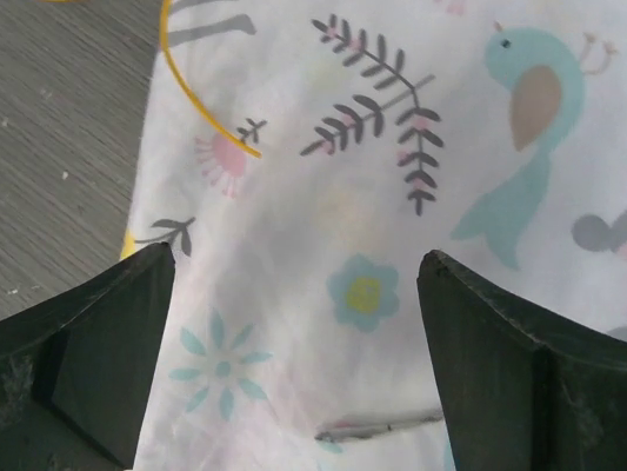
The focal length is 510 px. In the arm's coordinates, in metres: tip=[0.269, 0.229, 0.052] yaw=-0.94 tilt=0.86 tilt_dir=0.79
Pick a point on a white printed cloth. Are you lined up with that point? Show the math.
White printed cloth: pixel (435, 52)
Going straight down, the gripper lands at: (312, 246)
Offset right in the picture ~ 0.043 m
Offset up in the picture ~ 0.068 m
Picture right, in the arm's axes = (cos(yaw), sin(yaw)) = (cos(-0.94), sin(-0.94)) = (0.590, -0.808)
Picture up, in the arm's axes = (-sin(yaw), cos(yaw)) = (0.808, 0.590)
Move = offset right * picture right + offset up * picture up = 0.043 * (0.590, -0.808) + 0.068 * (0.808, 0.590) = (0.080, 0.005) m
New position = tip + move = (0.269, 0.229) + (0.080, 0.005) = (0.349, 0.234) m
Length of the move = sqrt(0.080**2 + 0.005**2) = 0.080 m
Lined up (within 0.02 m)? 0.080 >= 0.02, so no
